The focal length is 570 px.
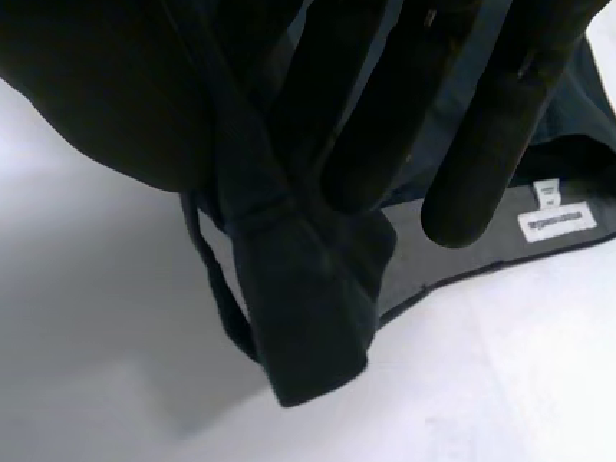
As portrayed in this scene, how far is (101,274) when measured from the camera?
0.633 ft

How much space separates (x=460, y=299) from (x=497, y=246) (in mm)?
41

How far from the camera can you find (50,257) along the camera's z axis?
7.36 inches

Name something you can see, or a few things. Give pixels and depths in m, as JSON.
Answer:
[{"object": "white label", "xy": [559, 224], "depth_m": 0.331}]

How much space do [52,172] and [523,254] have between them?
238 millimetres

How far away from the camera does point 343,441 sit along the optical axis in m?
0.221

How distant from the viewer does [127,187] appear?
208mm

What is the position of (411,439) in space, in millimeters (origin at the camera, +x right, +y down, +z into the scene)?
(43, 87, 238)

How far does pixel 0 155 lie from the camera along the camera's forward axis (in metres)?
0.188

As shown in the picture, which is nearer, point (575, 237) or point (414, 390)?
point (414, 390)

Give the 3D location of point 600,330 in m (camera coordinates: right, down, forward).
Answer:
(0.168, 0.057, 0.331)

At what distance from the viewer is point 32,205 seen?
0.190 metres

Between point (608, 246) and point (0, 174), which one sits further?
point (608, 246)

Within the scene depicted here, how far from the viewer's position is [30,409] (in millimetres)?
168

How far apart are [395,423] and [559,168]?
20.0 cm

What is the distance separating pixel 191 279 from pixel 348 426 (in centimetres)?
8.5

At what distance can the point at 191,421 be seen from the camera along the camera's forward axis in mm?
193

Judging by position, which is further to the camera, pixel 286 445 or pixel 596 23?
pixel 596 23
